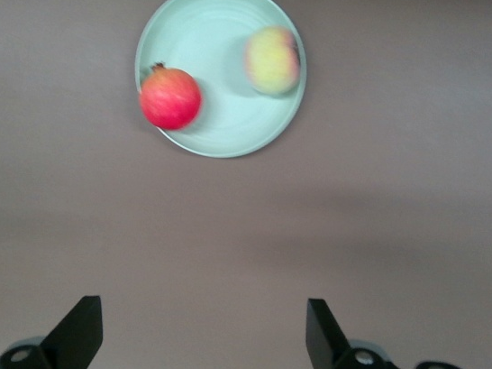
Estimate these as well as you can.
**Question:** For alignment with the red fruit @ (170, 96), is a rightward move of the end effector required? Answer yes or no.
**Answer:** no

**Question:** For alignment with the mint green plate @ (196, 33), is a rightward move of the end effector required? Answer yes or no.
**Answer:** no

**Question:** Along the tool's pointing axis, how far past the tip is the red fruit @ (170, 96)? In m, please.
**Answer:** 0.278 m

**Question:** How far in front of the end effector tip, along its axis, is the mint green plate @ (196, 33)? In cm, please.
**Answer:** 34.4 cm

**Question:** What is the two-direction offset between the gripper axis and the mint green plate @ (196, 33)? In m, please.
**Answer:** 0.032 m to the left, 0.222 m up

